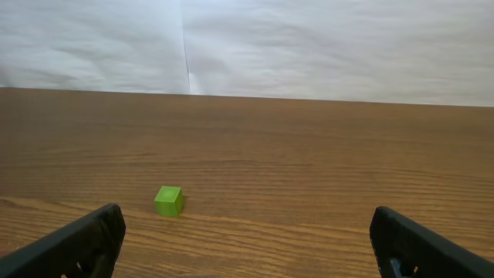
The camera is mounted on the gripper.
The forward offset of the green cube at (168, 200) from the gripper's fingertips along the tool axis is 16 cm.
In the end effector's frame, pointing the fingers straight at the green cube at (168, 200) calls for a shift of 10 cm left and 13 cm down.
